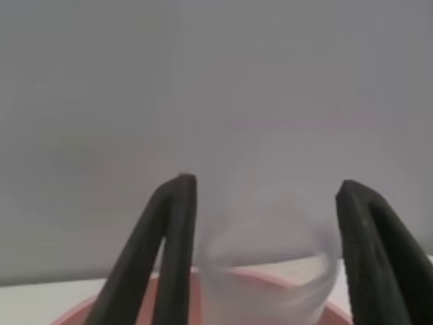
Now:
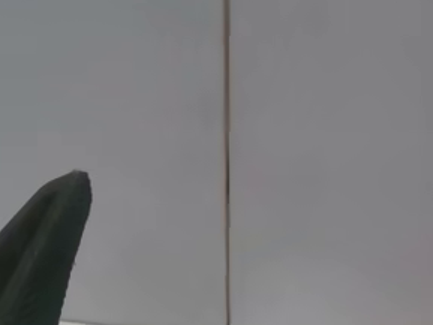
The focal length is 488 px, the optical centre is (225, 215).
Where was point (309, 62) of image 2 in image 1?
out of view
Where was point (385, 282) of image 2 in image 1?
[34, 148]
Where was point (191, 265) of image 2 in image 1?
out of view
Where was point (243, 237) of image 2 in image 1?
out of view
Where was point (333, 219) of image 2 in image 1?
out of view
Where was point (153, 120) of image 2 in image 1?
out of view
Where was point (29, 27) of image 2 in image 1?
out of view
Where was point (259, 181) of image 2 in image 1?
out of view
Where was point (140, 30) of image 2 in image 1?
out of view
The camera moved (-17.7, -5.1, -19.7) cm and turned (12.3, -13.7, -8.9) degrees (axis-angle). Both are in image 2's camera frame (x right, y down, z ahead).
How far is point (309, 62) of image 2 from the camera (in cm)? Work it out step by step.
In image 1: out of view, so can't triangulate
Depth by eye ≈ 35.4 cm
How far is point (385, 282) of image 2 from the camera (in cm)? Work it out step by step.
In image 1: (34, 148)
Lens distortion: small
With the camera's turn undone = (34, 148) rotated by (-12.3, 13.7, 8.9) degrees = (164, 236)
Shift in x = 164 − 385 = -221 px
Pixels from centre = 164 − 225 = -61 px
Depth = (focal length × move right − pixels from centre × move ahead) / shift = (488 × (-17.7) − (-61) × (-19.7)) / (-221) = (-8637.6 − 1201.7) / (-221) = -9839.3 / (-221) = 44.5 cm
